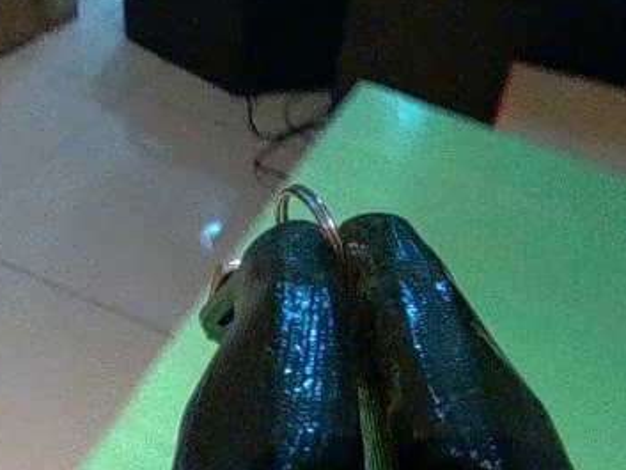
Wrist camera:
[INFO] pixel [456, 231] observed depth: 419 mm
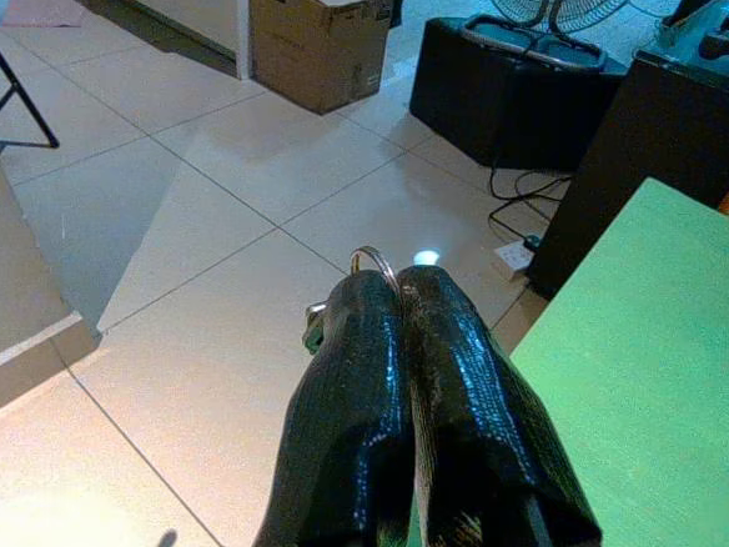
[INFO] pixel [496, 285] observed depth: 1118 mm
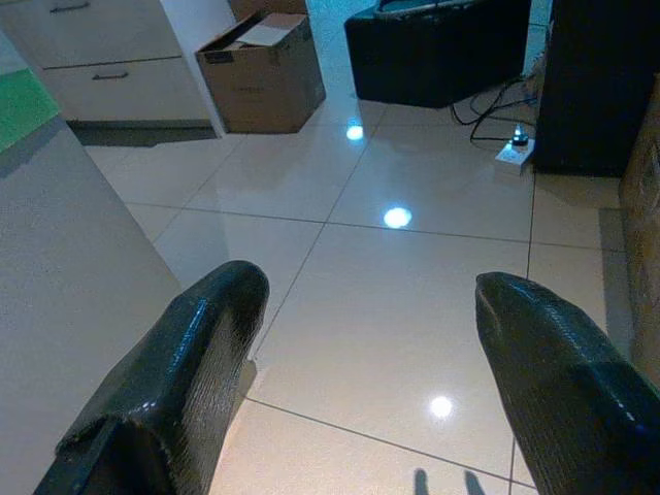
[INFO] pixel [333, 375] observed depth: 852 mm
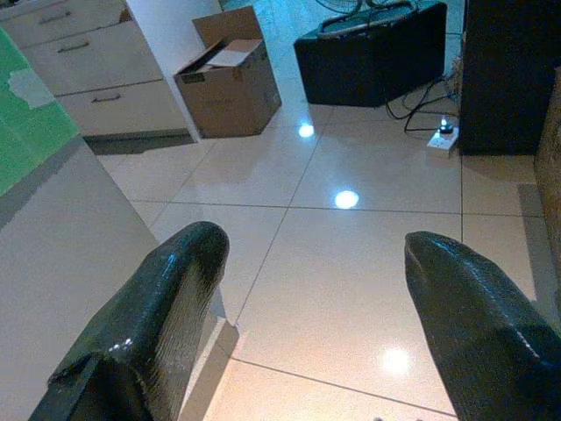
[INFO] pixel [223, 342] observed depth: 845 mm
